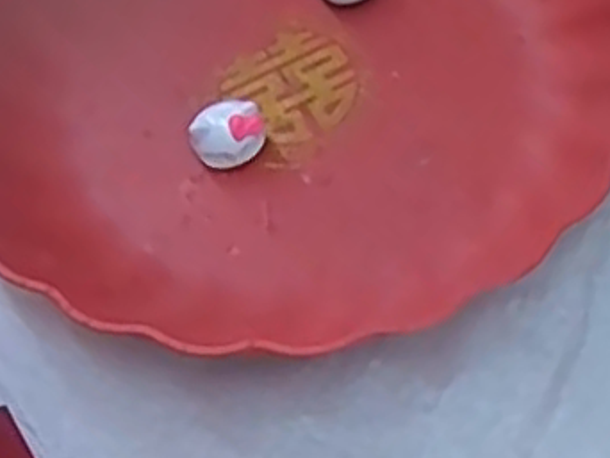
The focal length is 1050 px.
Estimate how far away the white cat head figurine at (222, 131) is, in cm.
36.9
